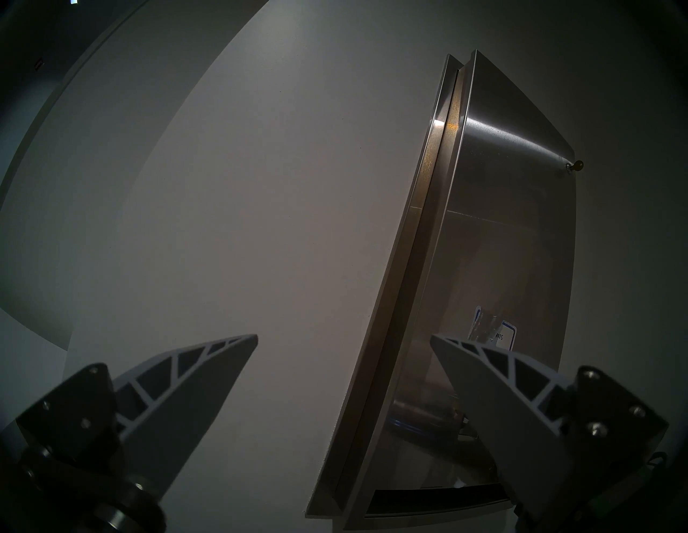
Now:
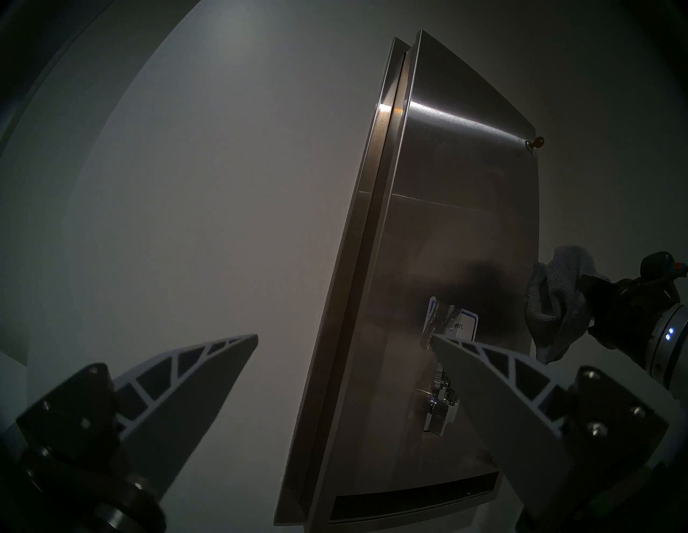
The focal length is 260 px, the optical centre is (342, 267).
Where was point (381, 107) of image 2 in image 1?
[435, 122]
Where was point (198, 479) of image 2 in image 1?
[243, 467]
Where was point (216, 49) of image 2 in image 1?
[284, 55]
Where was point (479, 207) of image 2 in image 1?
[523, 225]
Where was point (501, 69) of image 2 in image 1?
[543, 89]
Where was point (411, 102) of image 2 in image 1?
[467, 119]
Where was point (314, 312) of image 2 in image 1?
[364, 313]
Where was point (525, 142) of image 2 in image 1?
[565, 163]
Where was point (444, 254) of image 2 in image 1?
[490, 267]
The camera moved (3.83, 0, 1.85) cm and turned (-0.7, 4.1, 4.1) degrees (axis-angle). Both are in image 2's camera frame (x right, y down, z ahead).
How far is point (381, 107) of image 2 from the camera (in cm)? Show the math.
Match in image 1: (435, 122)
Lens distortion: too large to triangulate
Depth by eye ~ 35.0 cm
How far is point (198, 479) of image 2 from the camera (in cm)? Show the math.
Match in image 1: (243, 467)
Lens distortion: too large to triangulate
Depth by eye ~ 21.5 cm
